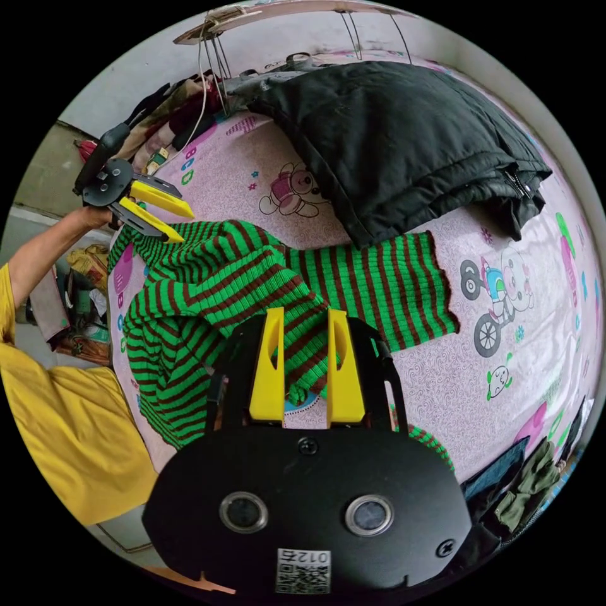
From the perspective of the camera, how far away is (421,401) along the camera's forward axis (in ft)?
0.535

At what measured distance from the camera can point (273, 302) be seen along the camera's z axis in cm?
16.4

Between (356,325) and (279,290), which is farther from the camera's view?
(279,290)

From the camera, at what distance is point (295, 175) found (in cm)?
22.0

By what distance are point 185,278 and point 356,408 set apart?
0.280m

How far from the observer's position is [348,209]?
0.140 metres

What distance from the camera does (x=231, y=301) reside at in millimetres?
173

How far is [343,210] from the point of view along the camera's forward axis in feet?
0.471

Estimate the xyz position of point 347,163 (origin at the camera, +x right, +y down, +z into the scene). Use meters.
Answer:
(0.041, -0.134, 0.128)

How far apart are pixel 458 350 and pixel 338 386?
0.192m

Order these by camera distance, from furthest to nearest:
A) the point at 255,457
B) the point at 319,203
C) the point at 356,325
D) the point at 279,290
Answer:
the point at 319,203 → the point at 279,290 → the point at 356,325 → the point at 255,457

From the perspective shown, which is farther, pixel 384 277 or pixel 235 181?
pixel 235 181

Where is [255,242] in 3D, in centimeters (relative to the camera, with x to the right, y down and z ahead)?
(-5.7, -8.1, 20.3)

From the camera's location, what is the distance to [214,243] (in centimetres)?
20.1

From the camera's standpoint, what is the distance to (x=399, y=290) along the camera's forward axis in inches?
6.77

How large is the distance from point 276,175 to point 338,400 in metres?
0.297

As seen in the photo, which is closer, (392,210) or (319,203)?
(392,210)

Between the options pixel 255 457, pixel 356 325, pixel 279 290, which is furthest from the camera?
pixel 279 290

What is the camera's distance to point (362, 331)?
0.099 m

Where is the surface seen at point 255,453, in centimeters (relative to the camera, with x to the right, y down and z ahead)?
(-1.4, 4.3, 4.1)

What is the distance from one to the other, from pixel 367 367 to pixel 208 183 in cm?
38.8

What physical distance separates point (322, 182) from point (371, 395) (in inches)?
7.06

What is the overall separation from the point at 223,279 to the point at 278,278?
6.3 cm
